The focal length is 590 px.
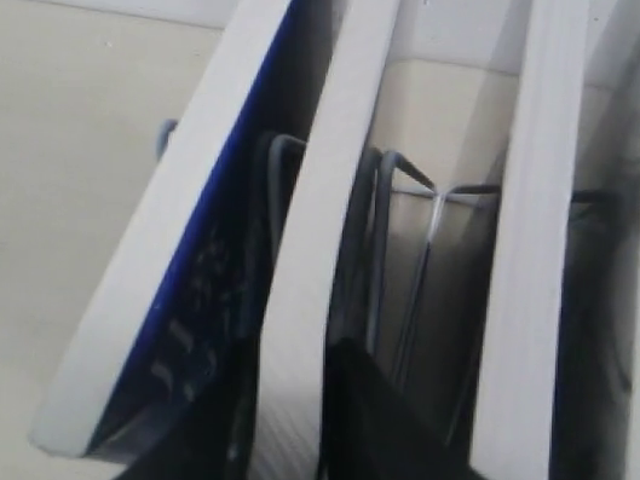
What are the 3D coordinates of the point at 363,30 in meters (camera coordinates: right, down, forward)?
(0.009, -0.045, 0.127)

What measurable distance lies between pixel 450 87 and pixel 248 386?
0.31 metres

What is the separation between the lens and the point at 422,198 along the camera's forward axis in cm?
34.4

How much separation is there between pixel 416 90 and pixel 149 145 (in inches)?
6.80

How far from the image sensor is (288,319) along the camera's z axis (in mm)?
102

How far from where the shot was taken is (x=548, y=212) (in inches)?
4.11

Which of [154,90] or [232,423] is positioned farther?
[154,90]

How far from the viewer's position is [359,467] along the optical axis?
8.1cm

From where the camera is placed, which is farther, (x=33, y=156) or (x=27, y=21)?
(x=27, y=21)

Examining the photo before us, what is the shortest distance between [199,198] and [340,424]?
5.0 centimetres

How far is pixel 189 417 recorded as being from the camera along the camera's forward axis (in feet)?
0.28

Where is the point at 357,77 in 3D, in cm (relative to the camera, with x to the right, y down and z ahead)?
(0.8, -3.3, 12.1)

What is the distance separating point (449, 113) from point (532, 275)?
0.28 meters

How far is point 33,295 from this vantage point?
0.34 m

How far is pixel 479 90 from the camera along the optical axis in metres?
0.37

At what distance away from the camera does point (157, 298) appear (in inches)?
4.27

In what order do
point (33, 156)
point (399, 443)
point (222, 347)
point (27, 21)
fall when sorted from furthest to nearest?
1. point (27, 21)
2. point (33, 156)
3. point (222, 347)
4. point (399, 443)

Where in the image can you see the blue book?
(217, 287)
